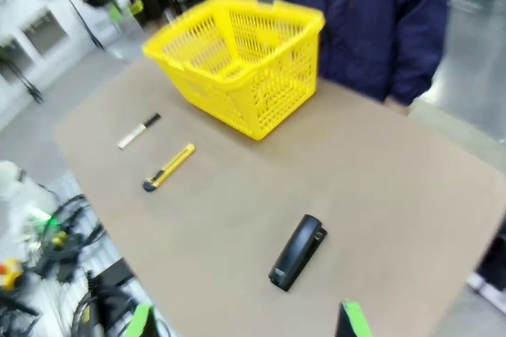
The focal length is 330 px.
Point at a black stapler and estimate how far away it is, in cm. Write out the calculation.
Pixel: (310, 233)
Edge pixels: (275, 285), (318, 220)
Size in the image = √((318 − 275)² + (285 − 220)²) = 78 px
Physical size ≈ 11.6 cm
Depth = focal length × physical size ÷ size in the image = 330 × 11.6 ÷ 78 = 49.1 cm
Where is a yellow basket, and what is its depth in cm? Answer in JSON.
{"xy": [239, 56], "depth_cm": 83.3}
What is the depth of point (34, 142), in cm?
296.8
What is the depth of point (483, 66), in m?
1.809
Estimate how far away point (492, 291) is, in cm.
107.0
